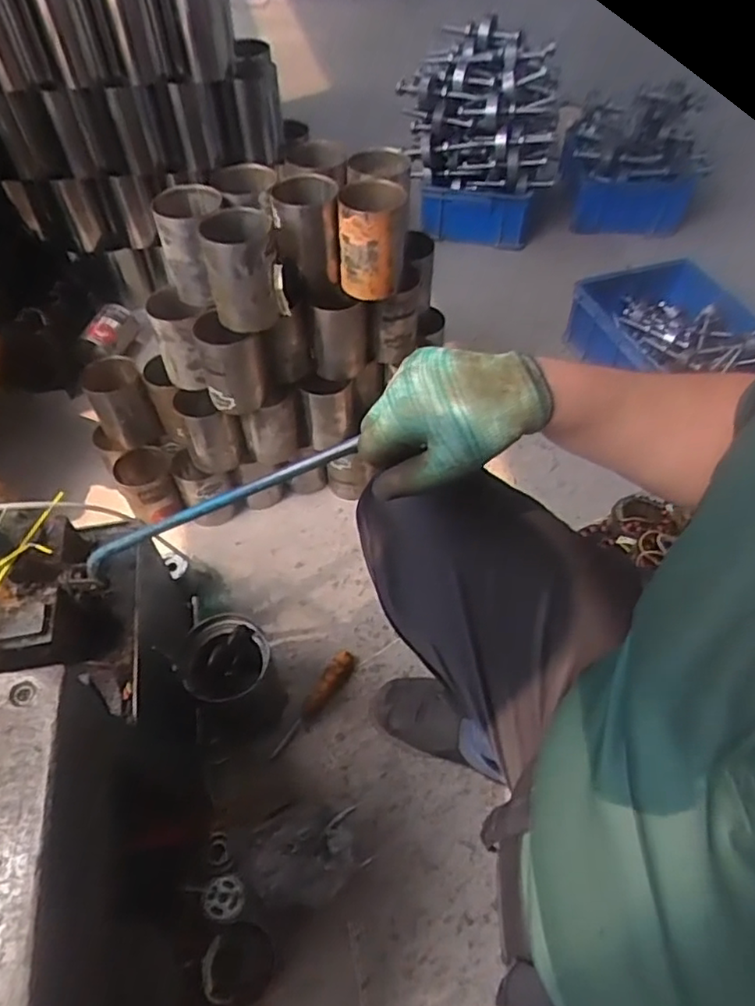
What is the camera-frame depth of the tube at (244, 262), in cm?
83.1
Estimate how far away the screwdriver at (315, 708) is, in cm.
91.3
